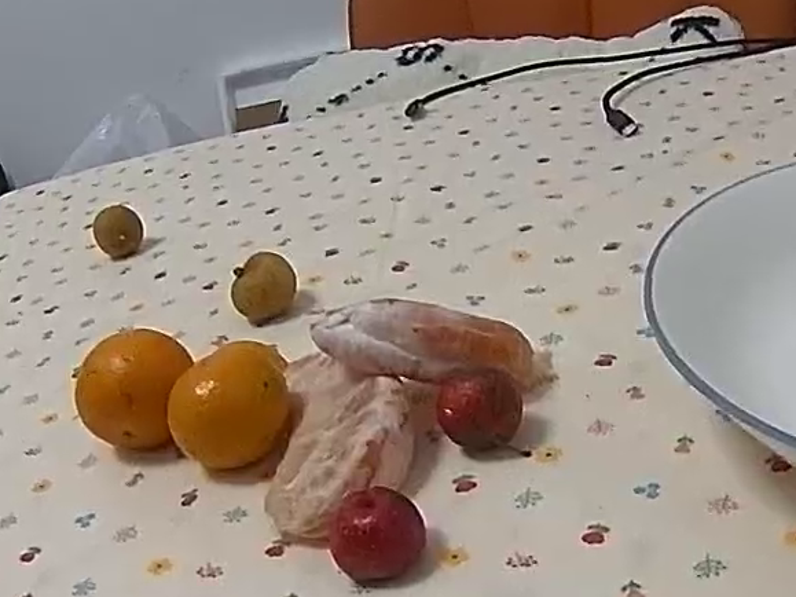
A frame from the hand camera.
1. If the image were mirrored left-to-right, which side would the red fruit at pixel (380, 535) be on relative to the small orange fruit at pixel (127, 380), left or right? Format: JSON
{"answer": "left"}
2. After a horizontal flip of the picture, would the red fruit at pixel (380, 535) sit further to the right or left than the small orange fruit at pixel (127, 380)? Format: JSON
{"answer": "left"}
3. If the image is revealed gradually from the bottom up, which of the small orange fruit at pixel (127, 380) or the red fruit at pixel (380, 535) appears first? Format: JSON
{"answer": "the red fruit"}
